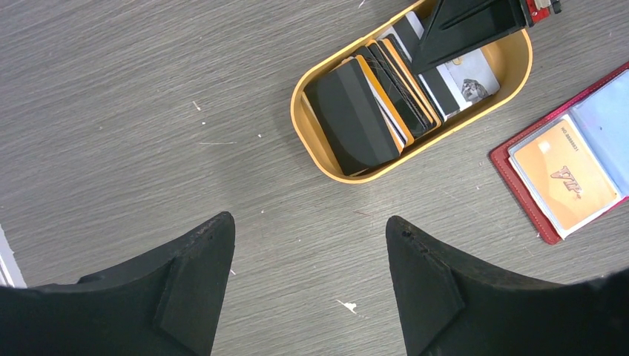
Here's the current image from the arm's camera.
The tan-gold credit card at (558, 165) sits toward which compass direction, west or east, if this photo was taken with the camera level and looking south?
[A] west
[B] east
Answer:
[A]
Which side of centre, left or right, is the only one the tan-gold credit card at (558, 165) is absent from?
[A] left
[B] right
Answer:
[A]
